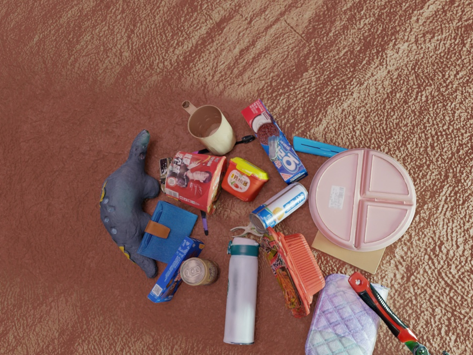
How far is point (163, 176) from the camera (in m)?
1.08
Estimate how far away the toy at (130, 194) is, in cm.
107.7
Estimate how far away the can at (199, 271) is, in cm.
99.1
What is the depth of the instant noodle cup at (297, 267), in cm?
93.5
